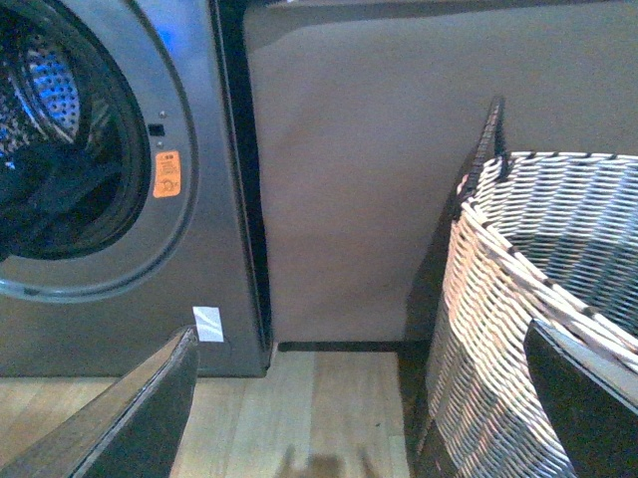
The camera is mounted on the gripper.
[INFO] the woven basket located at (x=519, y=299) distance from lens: 280 mm.
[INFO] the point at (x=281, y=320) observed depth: 586 mm.
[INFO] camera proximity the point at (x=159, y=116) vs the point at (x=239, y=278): The point at (x=159, y=116).
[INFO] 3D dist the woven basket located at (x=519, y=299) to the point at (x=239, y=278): 370 mm.
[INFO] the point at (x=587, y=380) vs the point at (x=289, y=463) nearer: The point at (x=587, y=380).
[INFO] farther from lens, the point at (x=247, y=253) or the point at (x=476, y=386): The point at (x=247, y=253).
